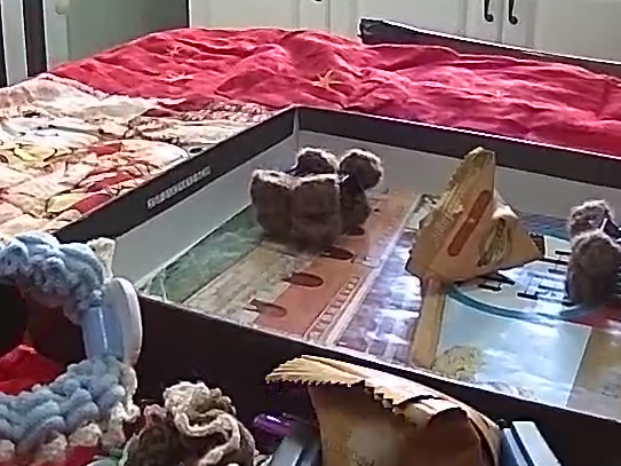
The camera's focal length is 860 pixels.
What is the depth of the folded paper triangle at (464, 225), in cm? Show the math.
Physical size ≈ 4.3 cm
Edge pixels: (410, 254), (502, 206)
Size in the image = √((502 − 410)² + (254 − 206)²) = 104 px
Depth = focal length × physical size / size in the image = 860 × 4.3 / 104 = 35.6 cm
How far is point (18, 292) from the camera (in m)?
0.180
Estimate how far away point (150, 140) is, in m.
0.534
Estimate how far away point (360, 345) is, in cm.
31.4
